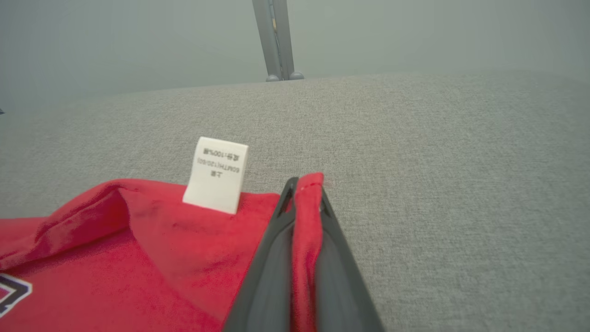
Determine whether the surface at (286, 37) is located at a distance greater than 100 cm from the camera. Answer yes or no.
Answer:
no
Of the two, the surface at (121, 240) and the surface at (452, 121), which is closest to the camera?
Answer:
the surface at (121, 240)
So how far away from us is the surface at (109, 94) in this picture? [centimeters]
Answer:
68.9 cm
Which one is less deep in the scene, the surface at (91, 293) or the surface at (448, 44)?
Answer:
the surface at (91, 293)
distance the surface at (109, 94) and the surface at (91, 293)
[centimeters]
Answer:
78.0 cm
